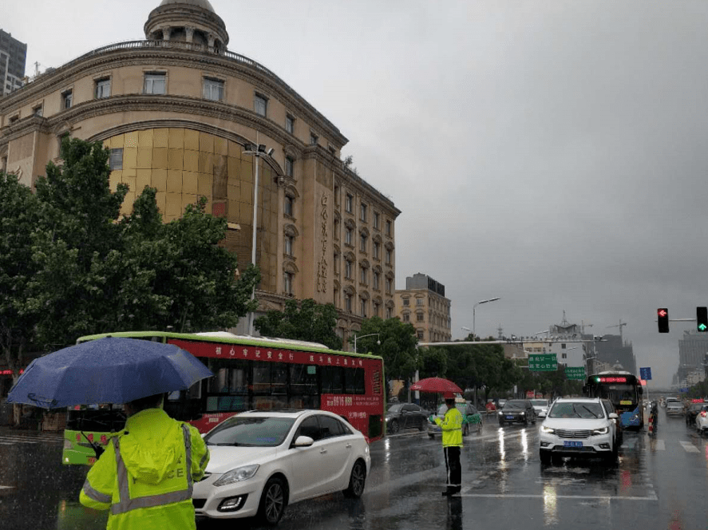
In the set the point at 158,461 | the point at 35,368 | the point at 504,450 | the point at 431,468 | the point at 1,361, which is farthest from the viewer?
the point at 1,361

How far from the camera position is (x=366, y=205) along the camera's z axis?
61337 mm

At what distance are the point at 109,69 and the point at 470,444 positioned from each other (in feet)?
109

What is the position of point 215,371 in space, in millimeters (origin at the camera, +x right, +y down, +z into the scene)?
(-3088, 2370, 14787)

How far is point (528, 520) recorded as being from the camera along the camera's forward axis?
9165mm

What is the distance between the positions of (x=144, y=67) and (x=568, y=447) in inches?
1442

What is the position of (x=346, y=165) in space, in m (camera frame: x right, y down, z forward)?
(-0.62, -8.55, 57.67)

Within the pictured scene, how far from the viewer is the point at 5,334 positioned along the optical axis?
30851mm

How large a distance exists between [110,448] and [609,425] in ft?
48.0

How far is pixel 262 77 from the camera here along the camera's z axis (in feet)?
149

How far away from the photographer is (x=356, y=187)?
5861 centimetres

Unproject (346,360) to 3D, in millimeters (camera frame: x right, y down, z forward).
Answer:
(-246, 2941, 20509)

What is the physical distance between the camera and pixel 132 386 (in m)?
3.71

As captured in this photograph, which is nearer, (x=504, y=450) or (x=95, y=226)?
(x=504, y=450)

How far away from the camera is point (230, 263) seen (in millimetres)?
29746

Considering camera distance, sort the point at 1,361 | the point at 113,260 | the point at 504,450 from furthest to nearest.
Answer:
the point at 1,361 > the point at 113,260 > the point at 504,450

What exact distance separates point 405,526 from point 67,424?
7.80 metres

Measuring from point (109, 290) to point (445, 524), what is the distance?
2077cm

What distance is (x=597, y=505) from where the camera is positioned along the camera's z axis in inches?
408

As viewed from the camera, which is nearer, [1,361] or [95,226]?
[95,226]

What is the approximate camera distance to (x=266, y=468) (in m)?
8.72

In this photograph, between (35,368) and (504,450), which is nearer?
(35,368)

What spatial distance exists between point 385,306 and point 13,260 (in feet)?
130
